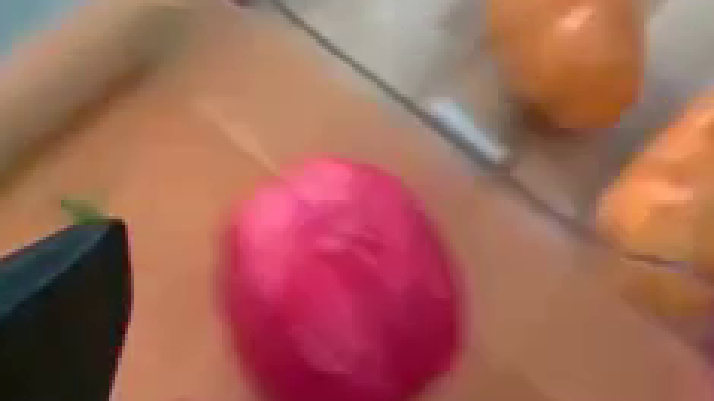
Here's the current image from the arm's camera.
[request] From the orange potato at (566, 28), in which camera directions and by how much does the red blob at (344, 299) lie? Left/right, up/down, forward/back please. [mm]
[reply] Left by 82mm, down by 87mm, back by 98mm.
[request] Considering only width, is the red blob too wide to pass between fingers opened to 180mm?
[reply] No.
